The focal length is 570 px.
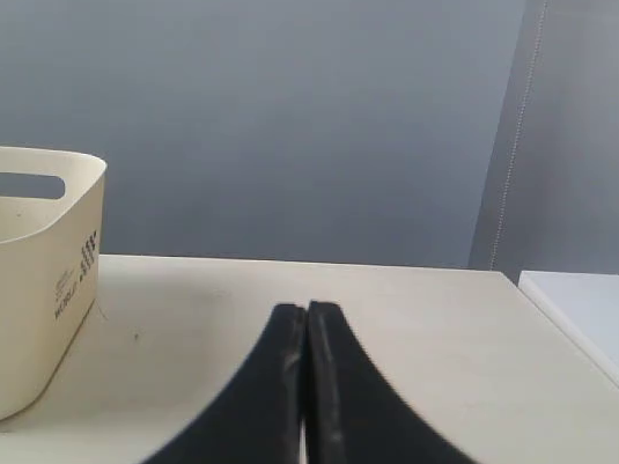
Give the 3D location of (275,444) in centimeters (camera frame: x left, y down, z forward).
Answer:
(0.4, 2.5, 7.0)

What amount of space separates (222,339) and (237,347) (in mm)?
20

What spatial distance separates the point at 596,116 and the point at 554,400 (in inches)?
31.19

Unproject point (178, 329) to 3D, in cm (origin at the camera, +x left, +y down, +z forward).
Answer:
(12.8, 9.5, 56.9)

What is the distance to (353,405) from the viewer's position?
80 millimetres

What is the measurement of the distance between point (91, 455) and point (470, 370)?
336mm

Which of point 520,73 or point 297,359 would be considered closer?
point 297,359

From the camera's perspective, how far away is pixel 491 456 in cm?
45.1

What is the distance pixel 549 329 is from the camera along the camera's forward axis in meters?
0.65

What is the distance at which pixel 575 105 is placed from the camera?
1.11 m

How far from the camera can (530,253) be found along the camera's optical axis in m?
1.22

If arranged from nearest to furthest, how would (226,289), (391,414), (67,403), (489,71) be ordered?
1. (391,414)
2. (67,403)
3. (226,289)
4. (489,71)

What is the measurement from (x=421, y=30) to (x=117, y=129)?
1.759 feet

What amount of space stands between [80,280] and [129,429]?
6.12 inches

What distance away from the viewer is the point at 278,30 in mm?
913

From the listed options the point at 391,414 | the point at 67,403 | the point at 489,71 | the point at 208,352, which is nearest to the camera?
the point at 391,414

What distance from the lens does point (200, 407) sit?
46.7cm

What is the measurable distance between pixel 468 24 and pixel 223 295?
2.123 ft

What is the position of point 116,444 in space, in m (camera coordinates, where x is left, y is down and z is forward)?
(0.138, 0.152, 0.423)

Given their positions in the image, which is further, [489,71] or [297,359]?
[489,71]

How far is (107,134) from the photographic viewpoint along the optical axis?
3.089 ft

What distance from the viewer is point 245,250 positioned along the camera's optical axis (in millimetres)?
1047
